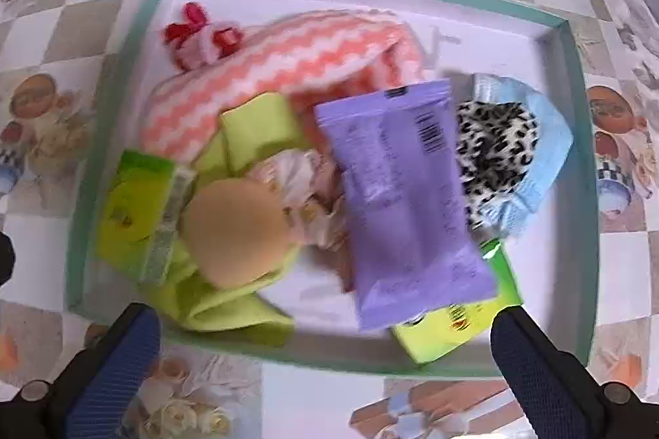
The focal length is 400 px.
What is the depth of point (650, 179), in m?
0.228
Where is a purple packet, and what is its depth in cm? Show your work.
Pixel: (397, 201)
Edges: (381, 91), (427, 311)
Size in pixels = √((427 - 381)² + (311 - 91)²) = 225 px
Real size ≈ 10.0 cm
Distance = focal length × real size / size in pixels = 400 × 10.0 / 225 = 17.8 cm
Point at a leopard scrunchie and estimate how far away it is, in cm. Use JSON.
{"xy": [497, 141], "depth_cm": 17.4}
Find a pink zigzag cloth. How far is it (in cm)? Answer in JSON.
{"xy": [288, 62], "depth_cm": 20.6}
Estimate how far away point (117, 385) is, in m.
0.077
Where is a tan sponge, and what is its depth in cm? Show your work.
Pixel: (233, 237)
Edges: (211, 181), (259, 277)
Size in pixels = √((259 - 211)² + (277 - 181)²) = 107 px
Real size ≈ 5.0 cm
Distance = focal length × real size / size in pixels = 400 × 5.0 / 107 = 18.7 cm
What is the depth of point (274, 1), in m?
0.258
